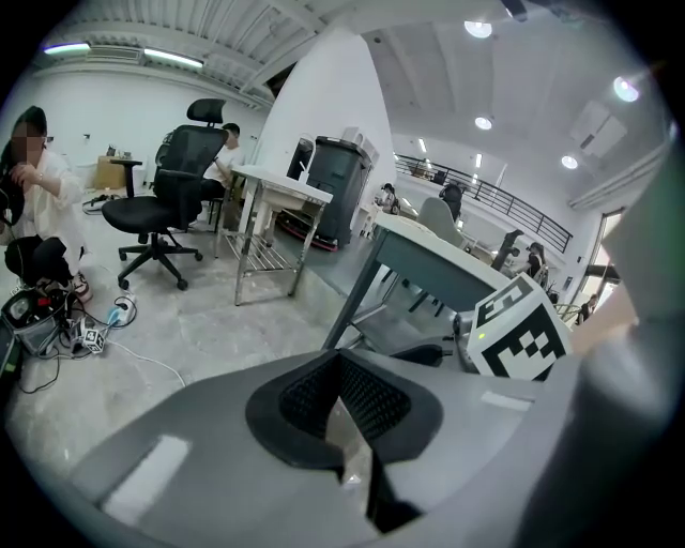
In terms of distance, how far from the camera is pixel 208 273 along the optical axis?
101.2cm

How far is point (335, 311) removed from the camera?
0.984m

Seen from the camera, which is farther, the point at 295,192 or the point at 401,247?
the point at 295,192

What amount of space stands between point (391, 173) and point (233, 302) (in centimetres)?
472.7

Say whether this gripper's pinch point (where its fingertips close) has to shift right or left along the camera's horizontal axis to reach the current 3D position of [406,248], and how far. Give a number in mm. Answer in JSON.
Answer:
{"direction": "right", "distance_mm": 148}

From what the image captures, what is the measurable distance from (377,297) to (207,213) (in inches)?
101.14

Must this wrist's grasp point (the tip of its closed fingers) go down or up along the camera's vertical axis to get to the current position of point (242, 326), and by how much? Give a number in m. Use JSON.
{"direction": "down", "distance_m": 0.265}

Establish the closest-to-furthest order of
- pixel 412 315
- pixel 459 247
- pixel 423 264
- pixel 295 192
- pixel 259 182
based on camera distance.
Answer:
pixel 423 264 < pixel 259 182 < pixel 295 192 < pixel 459 247 < pixel 412 315

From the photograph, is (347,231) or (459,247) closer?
(459,247)

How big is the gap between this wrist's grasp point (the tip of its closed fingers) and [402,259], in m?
0.286

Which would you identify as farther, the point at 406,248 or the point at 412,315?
the point at 412,315

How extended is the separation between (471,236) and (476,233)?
0.741 ft

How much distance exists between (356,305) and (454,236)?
34.78 inches

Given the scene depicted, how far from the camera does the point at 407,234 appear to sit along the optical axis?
326 mm

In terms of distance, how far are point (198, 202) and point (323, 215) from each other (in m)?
0.999

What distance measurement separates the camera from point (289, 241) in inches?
55.68

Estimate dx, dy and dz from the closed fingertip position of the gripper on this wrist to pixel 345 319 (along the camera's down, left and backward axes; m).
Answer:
(0.098, -0.020, -0.363)

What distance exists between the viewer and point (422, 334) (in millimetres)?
642

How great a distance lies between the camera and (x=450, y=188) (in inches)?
50.75

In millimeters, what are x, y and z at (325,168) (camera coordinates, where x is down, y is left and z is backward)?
(-923, 91, -1335)

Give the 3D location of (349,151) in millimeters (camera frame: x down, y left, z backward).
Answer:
(-1048, -120, -1243)

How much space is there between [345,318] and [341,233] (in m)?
1.287

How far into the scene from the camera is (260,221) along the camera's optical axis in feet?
4.571

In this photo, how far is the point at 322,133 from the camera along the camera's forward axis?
6.609 feet

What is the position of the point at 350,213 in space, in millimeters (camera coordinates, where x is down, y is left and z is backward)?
(-576, -149, -1603)

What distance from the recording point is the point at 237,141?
1291mm

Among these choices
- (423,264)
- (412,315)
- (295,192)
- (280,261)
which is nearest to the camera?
(423,264)
